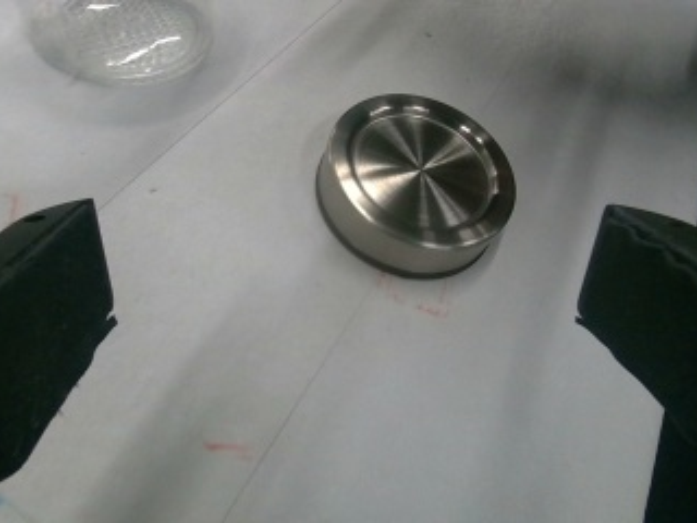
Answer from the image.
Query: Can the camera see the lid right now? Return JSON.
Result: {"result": true}
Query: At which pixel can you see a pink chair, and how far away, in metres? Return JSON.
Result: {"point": null, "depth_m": null}
